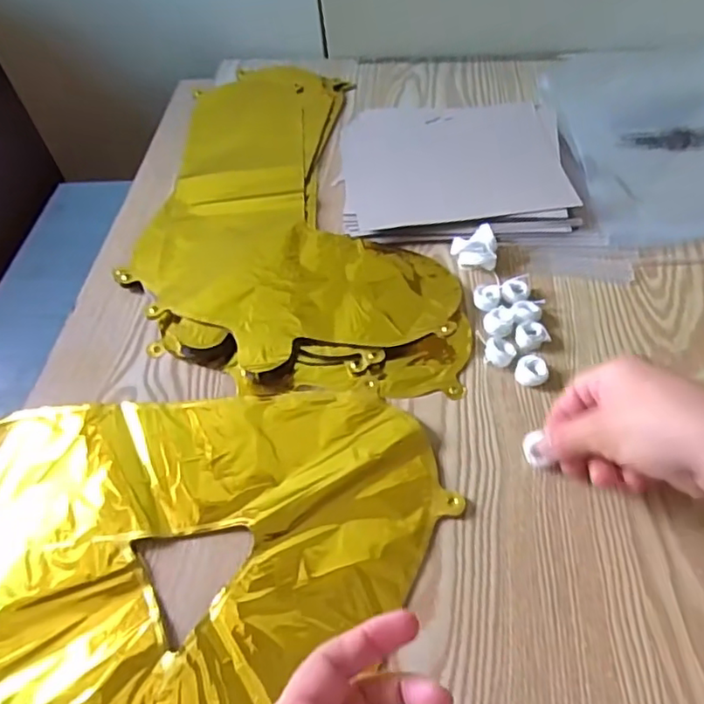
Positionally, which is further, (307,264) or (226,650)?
(307,264)

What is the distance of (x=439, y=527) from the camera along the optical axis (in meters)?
0.369

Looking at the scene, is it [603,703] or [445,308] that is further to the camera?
[445,308]

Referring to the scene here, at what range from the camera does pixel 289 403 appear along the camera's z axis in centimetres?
43.4

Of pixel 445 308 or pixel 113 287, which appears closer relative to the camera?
pixel 445 308

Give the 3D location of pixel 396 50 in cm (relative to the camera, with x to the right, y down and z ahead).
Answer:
(5.5, -37.5, 75.0)

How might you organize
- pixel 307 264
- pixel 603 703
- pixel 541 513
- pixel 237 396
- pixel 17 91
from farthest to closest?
pixel 17 91 → pixel 307 264 → pixel 237 396 → pixel 541 513 → pixel 603 703

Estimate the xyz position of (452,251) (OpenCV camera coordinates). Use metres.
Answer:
(0.086, -0.085, 0.512)

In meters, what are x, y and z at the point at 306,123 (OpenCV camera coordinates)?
(-0.051, -0.252, 0.668)

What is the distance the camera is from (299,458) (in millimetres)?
403

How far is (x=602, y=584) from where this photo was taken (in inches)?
13.42

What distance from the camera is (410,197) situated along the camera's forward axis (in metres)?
0.551

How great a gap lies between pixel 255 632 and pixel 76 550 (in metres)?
0.127

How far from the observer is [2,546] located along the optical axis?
1.274ft

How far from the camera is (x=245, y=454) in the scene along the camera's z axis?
1.354 feet

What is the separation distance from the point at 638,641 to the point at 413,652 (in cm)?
11.9

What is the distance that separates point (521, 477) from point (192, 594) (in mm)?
213

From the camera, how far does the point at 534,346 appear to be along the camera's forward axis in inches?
17.53

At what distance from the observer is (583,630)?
327mm

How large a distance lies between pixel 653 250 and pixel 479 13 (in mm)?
401

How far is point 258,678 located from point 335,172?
0.458m

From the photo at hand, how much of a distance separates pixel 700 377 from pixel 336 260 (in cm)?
28.8

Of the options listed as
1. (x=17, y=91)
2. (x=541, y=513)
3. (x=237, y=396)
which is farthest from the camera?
(x=17, y=91)
